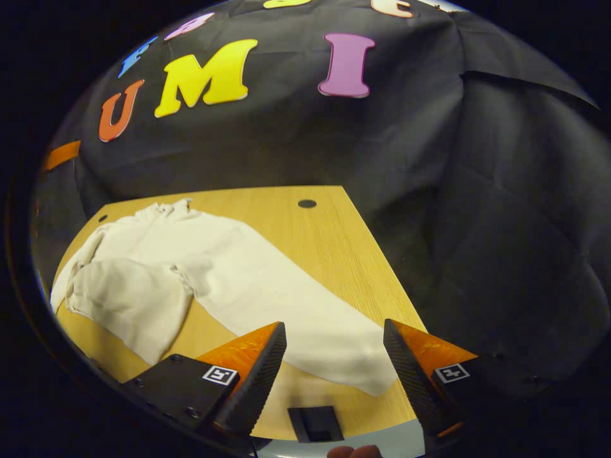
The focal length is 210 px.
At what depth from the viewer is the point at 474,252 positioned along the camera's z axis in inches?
17.35

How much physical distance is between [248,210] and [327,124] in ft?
1.23

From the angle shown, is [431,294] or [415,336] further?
[431,294]

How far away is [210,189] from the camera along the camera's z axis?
0.68 metres

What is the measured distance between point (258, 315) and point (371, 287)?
0.18 meters

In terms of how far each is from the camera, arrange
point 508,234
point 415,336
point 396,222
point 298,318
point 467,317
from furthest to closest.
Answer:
point 396,222 → point 467,317 → point 508,234 → point 298,318 → point 415,336

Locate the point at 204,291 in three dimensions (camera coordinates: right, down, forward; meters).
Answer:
(-0.168, 0.112, 0.291)

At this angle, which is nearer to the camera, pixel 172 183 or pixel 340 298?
pixel 340 298

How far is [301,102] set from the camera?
50.7cm

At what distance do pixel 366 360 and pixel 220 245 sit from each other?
361mm

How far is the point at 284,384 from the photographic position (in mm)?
172

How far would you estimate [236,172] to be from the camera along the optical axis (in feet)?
2.13

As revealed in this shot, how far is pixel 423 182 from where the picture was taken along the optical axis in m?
0.60

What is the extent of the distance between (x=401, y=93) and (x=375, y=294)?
0.66m

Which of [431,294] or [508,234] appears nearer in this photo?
[508,234]

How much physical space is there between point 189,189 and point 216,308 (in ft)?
1.94

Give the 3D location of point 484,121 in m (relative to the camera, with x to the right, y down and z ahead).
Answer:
(0.512, -0.382, 0.344)

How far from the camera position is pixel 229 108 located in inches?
19.88

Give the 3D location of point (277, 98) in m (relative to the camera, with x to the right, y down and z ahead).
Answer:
(-0.101, -0.444, 0.495)

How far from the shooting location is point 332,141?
59.1 centimetres

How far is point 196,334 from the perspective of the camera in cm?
21.7

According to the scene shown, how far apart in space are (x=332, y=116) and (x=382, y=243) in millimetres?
575

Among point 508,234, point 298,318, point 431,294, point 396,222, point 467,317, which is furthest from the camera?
point 396,222
